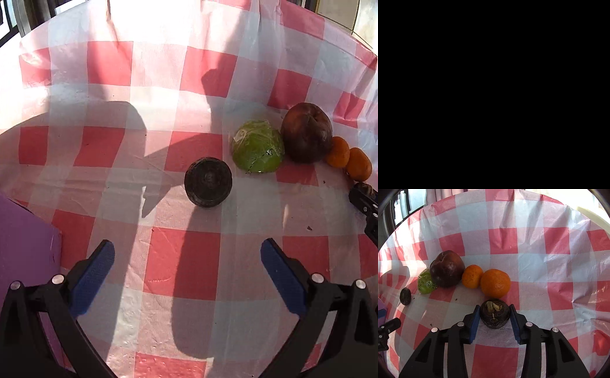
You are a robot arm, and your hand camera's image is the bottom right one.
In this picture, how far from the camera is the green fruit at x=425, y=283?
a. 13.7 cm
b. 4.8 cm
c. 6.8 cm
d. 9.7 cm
a. 13.7 cm
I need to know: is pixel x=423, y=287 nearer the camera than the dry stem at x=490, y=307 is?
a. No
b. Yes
a. No
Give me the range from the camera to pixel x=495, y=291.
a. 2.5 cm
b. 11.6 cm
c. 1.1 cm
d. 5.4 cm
b. 11.6 cm
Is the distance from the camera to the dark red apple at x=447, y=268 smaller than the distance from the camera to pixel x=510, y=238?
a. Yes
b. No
a. Yes
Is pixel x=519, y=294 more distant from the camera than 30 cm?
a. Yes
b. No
b. No
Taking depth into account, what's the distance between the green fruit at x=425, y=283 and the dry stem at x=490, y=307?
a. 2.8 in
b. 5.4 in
b. 5.4 in
